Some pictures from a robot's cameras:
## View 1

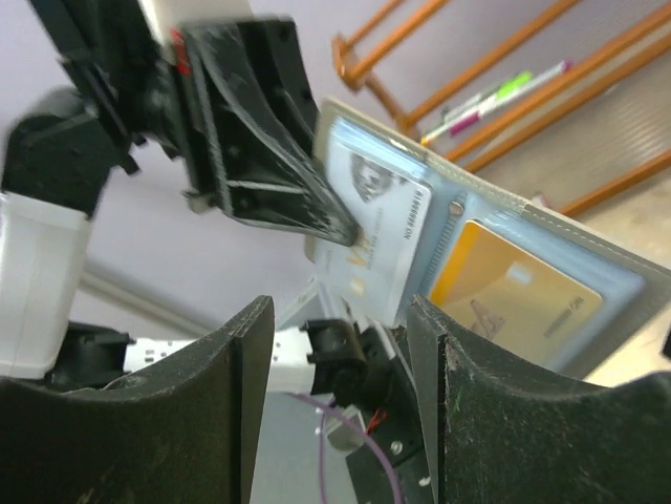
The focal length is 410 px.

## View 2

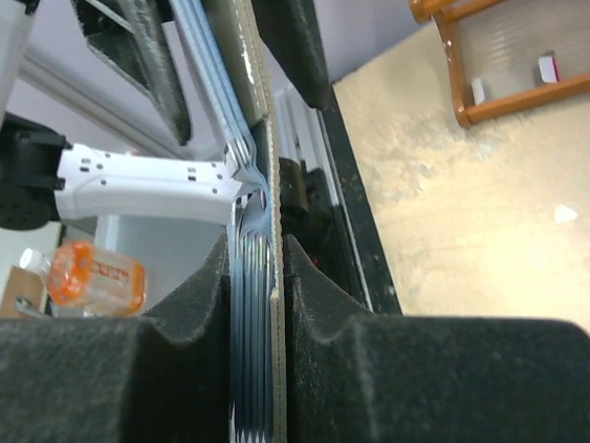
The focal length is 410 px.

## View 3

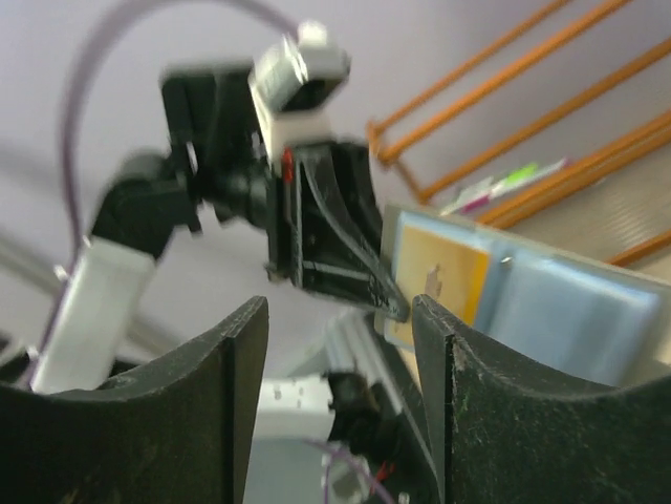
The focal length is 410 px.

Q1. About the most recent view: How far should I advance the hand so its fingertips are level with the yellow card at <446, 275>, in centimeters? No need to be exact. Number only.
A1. 6

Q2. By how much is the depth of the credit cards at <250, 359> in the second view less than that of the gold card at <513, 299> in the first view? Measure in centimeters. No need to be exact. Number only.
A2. 7

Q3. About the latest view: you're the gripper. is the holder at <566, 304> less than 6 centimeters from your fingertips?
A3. no

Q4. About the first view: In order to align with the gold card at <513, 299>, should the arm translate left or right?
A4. right

